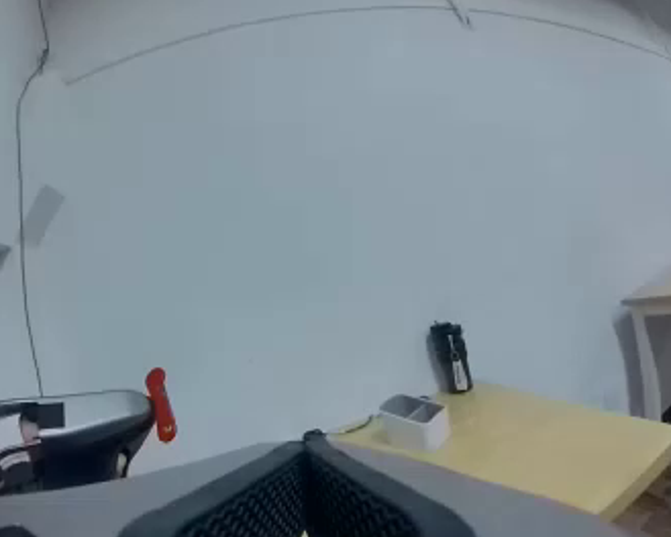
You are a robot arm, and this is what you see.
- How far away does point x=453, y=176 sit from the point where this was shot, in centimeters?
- 96.6 centimeters or so.
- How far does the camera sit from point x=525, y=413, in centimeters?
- Roughly 55.4 centimeters from the viewpoint.
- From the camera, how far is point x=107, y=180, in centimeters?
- It's 78.5 centimeters away.
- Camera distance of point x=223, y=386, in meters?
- Looks like 0.739 meters.
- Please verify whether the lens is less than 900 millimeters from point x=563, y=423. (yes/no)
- yes
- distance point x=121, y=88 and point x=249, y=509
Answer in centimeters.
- Close to 126.1 centimeters.
